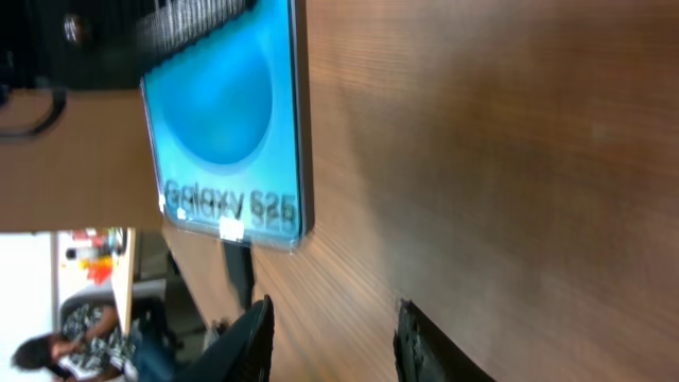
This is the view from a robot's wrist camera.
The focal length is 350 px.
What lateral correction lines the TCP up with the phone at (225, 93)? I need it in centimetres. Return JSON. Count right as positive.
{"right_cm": -3.6}

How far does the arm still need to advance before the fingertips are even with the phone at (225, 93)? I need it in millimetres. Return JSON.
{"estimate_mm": 41}

